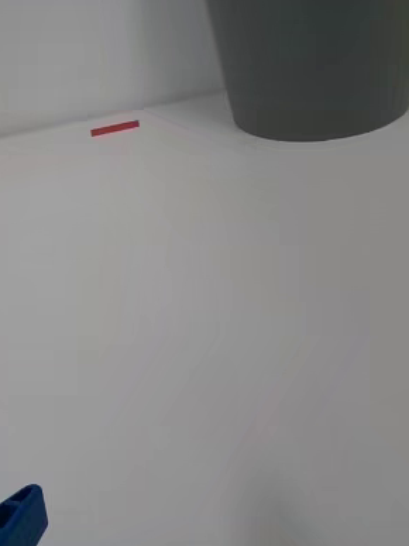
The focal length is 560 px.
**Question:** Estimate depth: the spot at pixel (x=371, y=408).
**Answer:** 21.1 cm.

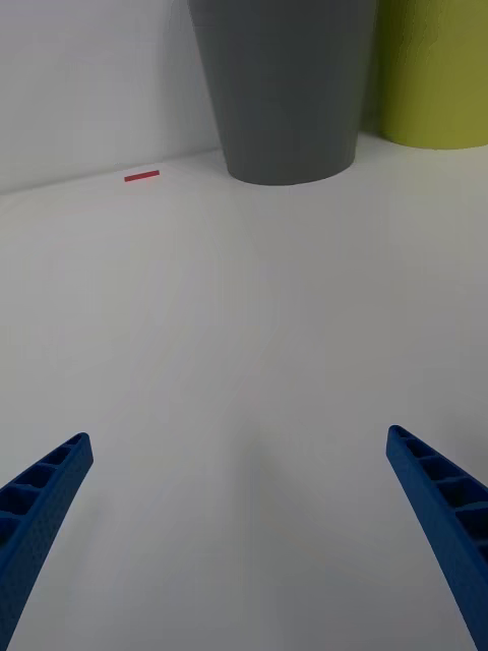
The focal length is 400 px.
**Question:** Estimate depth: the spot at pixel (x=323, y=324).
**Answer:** 25.5 cm.

